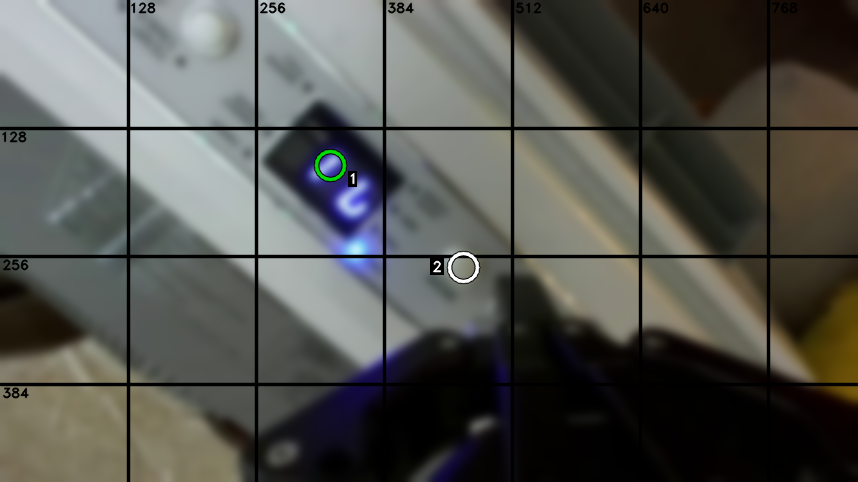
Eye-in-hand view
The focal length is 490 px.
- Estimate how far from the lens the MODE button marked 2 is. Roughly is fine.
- 18 centimeters
